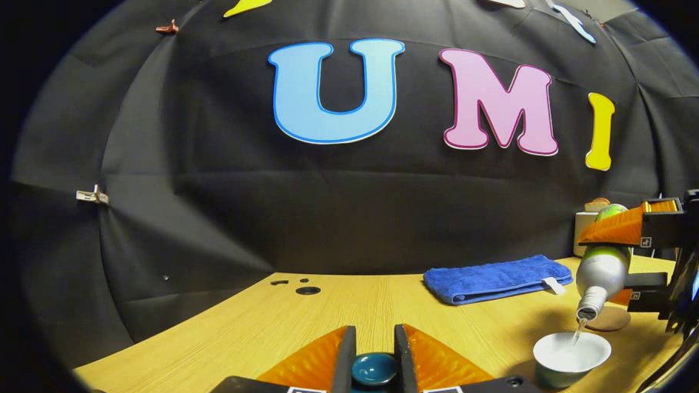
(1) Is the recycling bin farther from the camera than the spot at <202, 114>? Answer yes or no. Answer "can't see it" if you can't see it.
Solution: can't see it
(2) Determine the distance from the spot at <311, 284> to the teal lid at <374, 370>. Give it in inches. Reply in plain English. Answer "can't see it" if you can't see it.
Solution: The estimated distance from the teal lid at <374, 370> to the spot at <311, 284> is 18.2 inches.
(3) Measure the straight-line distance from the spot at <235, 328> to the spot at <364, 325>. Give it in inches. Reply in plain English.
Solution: The vector from the spot at <235, 328> to the spot at <364, 325> has a length of 7.5 inches.
